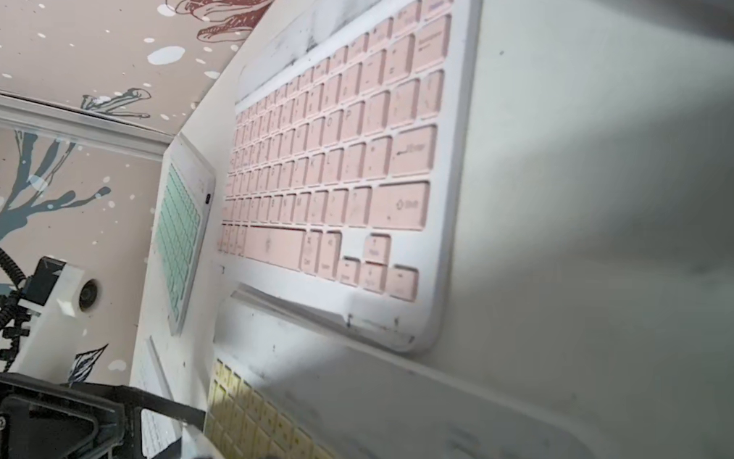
Tell me the distance from the viewpoint to the surface at 688,132. Reply in plain English. Answer: Relative to the camera, the surface at 688,132 sits at a depth of 11.1 cm.
Nearer to camera: the surface at 321,416, or the surface at 608,69? Reply in plain English. Answer: Of the surface at 321,416 and the surface at 608,69, the camera is closer to the surface at 608,69.
How far is the surface at 688,132 located from the surface at 608,69? Reply in plain English. Answer: As the crow flies, the surface at 688,132 to the surface at 608,69 is 2.3 cm.
Looking at this photo, is the surface at 127,149 farther from the camera than the surface at 232,7? Answer: Yes.
What distance is there between the surface at 492,454 and the surface at 232,7? Reply in plain English. Answer: The direct distance between the surface at 492,454 and the surface at 232,7 works out to 41.1 cm.
